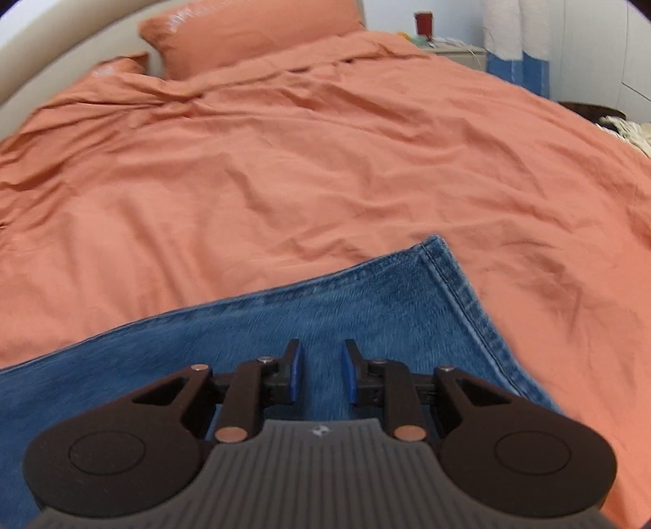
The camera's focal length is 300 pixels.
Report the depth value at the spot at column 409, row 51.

The camera sees the spot at column 409, row 51 at a depth of 53.1 cm.

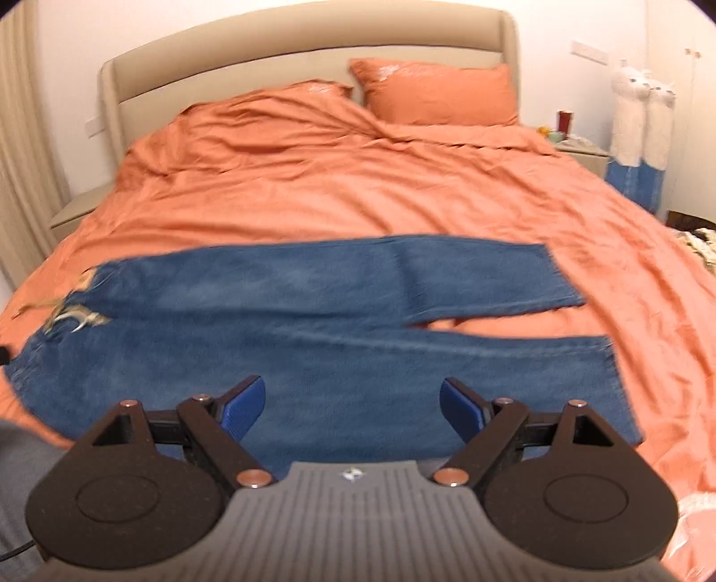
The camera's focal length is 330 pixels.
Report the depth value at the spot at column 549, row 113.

The camera sees the spot at column 549, row 113 at a depth of 125.0 cm.

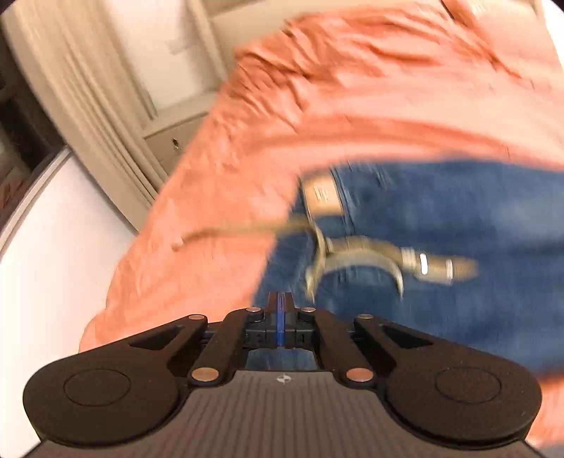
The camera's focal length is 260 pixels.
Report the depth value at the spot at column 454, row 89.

The camera sees the spot at column 454, row 89 at a depth of 47.0 cm.

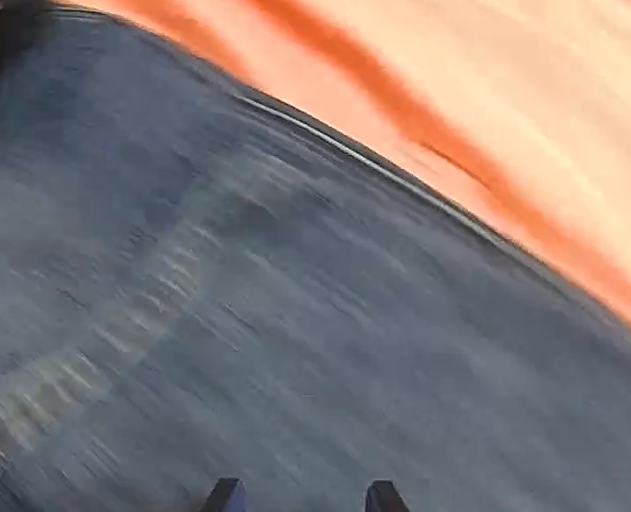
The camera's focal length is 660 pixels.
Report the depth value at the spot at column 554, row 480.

The camera sees the spot at column 554, row 480 at a depth of 20.2 cm.

